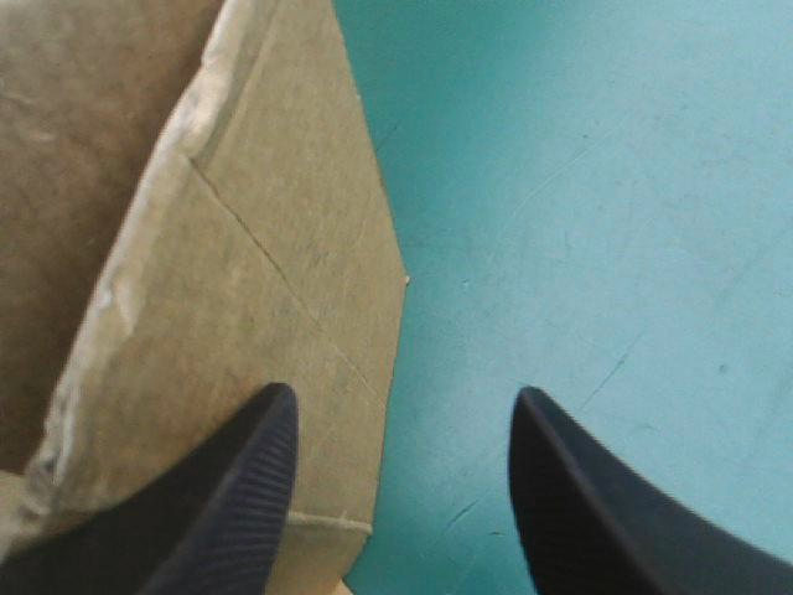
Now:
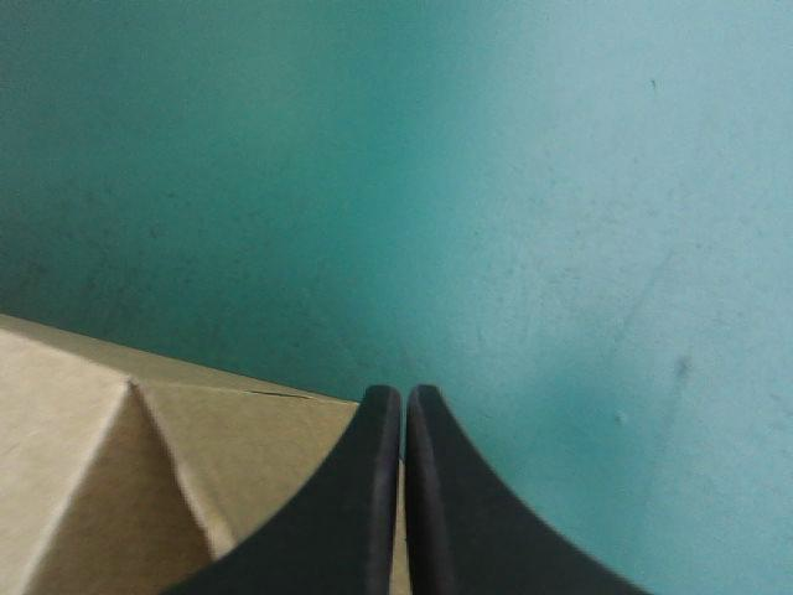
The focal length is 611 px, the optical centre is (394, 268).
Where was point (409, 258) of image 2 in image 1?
[489, 124]
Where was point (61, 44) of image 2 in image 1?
out of view
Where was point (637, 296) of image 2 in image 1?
[753, 225]
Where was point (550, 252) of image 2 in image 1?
[660, 156]
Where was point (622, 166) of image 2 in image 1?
[758, 92]
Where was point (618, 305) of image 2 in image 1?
[729, 229]
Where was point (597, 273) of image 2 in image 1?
[711, 190]
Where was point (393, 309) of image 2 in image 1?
[454, 171]
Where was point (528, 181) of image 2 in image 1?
[649, 81]
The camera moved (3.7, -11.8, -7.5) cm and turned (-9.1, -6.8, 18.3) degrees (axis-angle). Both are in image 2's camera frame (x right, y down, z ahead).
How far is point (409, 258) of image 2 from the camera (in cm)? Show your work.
Match in image 1: (489, 124)
Lens distortion: small
Corrected for the turn = (489, 124) rotated by (9.1, 6.8, -18.3) degrees = (501, -23)
Parallax in y = -23 − 258 = -281 px
Pixels from centre = -23 − 268 = -291 px
Depth = (focal length × move down − pixels from centre × move ahead) / parallax = (611 × (-11.8) − (-291) × (-7.5)) / (-281) = (-7209.8 − 2182.5) / (-281) = -9392.3 / (-281) = 33.4 cm
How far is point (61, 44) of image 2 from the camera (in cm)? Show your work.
Match in image 1: out of view, so can't triangulate
Depth by eye ≈ 43.4 cm
